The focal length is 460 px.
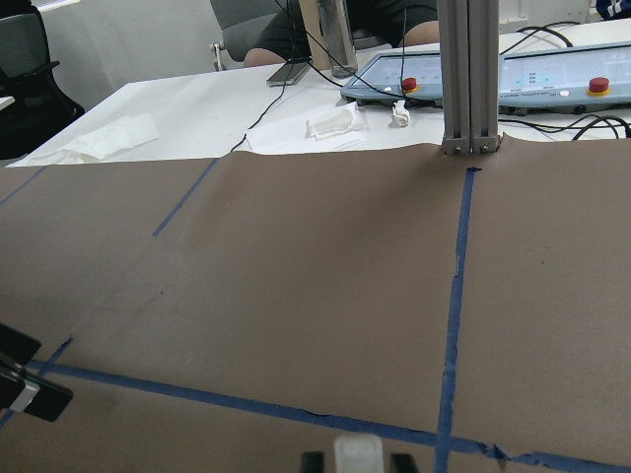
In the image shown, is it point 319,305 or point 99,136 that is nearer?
point 319,305

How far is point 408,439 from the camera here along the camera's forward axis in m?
0.331

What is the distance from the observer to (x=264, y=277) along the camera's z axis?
50.3 centimetres

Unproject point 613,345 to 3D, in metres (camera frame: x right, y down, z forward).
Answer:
(0.228, 0.085, 0.349)

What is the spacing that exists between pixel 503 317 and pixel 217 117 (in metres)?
0.941

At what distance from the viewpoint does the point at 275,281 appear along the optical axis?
0.495 m

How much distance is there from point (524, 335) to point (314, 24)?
3.248ft

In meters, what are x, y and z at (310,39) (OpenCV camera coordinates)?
(-0.017, -0.498, 1.162)

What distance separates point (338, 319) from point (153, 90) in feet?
4.195

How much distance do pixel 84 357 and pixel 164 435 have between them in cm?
15.2

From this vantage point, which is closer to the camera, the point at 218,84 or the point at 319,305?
the point at 319,305

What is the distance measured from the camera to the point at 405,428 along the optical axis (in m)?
0.339

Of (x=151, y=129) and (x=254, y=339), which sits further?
(x=151, y=129)

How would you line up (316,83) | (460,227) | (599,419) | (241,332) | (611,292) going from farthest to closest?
(316,83) → (460,227) → (241,332) → (611,292) → (599,419)

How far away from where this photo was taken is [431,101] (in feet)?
2.962

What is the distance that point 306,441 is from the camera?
1.148 feet

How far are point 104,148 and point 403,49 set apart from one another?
2.595ft

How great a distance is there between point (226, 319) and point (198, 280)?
0.080 m

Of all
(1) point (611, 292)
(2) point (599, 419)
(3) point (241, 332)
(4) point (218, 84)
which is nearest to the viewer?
(2) point (599, 419)

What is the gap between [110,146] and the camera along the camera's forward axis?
3.803 ft

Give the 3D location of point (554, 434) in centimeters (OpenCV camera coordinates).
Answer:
(16.3, 13.7, 31.1)

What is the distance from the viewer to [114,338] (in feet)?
1.597

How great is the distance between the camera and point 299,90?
1160mm
